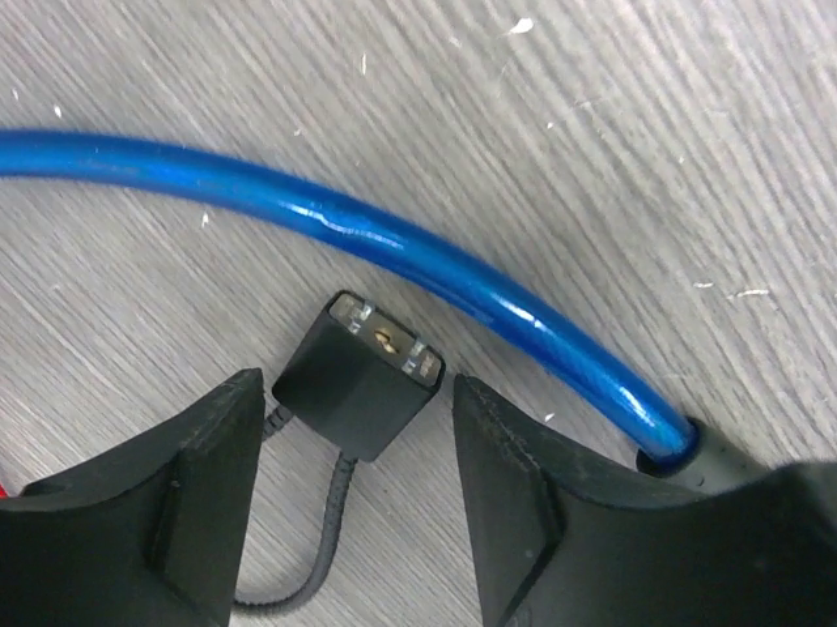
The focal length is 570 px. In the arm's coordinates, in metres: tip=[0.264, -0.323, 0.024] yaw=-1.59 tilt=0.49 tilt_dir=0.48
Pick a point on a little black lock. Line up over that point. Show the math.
Little black lock: at (361, 372)
Going straight down, the gripper lands at: (353, 384)
Error right in the image ≈ 0.004 m
Error up in the image ≈ 0.007 m
Image right, in the arm's axes = (cos(yaw), sin(yaw)) = (cos(-1.59), sin(-1.59)) = (-0.019, -1.000)
Image up, in the arm's axes = (-sin(yaw), cos(yaw)) = (1.000, -0.019)
Move = error right · image right + error up · image up = 0.004 · (-0.019, -1.000) + 0.007 · (1.000, -0.019) = (0.007, -0.004) m
Target = tip + move = (0.264, -0.323) + (0.007, -0.004) = (0.271, -0.327) m
Length of the move = √(0.007² + (-0.004)²) = 0.008 m
Lined up before moving (within 0.02 m)? 0.008 < 0.02, so yes
